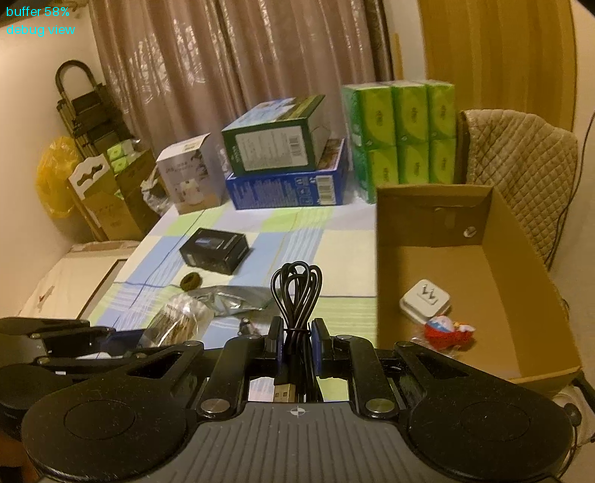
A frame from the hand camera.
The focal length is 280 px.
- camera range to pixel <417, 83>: 50.6 cm
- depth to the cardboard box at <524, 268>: 28.5 cm
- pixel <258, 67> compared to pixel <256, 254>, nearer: pixel <256, 254>
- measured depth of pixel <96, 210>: 119.9 cm
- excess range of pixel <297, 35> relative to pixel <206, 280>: 69.7 cm
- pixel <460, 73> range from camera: 53.1 cm
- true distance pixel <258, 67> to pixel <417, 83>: 117.9 cm
